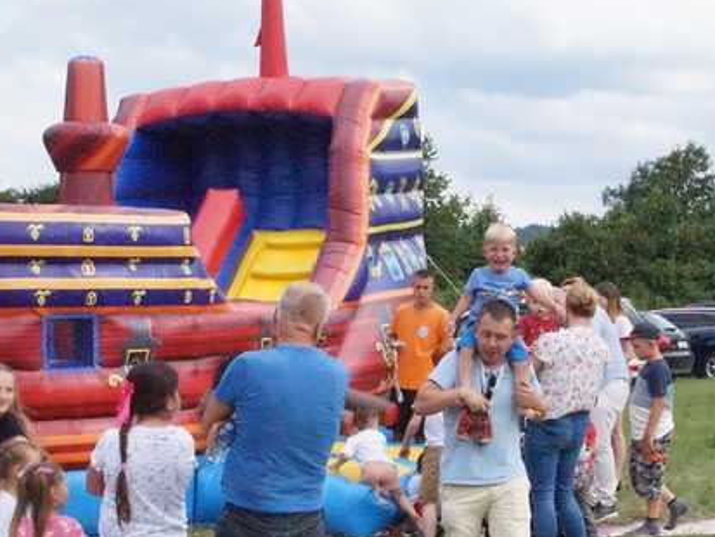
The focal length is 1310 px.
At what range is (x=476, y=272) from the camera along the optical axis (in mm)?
7192

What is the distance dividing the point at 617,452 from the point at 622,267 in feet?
103

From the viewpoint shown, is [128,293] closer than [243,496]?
No

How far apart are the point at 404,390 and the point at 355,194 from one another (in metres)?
2.36

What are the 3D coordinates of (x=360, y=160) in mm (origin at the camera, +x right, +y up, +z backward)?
(31, 926, -11224)

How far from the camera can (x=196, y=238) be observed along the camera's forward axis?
42.2 ft

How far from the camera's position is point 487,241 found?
709 cm

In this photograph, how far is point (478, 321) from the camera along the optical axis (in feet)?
17.8

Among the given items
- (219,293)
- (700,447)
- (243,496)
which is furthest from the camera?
(700,447)

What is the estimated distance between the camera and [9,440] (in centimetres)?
513

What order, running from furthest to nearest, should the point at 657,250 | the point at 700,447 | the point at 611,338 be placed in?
1. the point at 657,250
2. the point at 700,447
3. the point at 611,338

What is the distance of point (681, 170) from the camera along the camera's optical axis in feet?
199

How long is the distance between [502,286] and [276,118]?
5.78 m

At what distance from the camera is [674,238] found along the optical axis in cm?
4066

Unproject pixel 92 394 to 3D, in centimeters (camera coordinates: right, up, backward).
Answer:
(-174, -83, -870)

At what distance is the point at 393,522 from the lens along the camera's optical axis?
7.91 m

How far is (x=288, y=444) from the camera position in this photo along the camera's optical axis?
4320 millimetres

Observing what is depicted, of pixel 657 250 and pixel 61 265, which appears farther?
pixel 657 250

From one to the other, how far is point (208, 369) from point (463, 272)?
29925 millimetres

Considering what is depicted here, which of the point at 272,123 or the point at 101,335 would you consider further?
the point at 272,123

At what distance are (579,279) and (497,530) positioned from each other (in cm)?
196

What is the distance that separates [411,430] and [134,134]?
20.4 ft

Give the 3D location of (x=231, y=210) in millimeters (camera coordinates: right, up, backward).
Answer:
(-1254, 576, -13099)
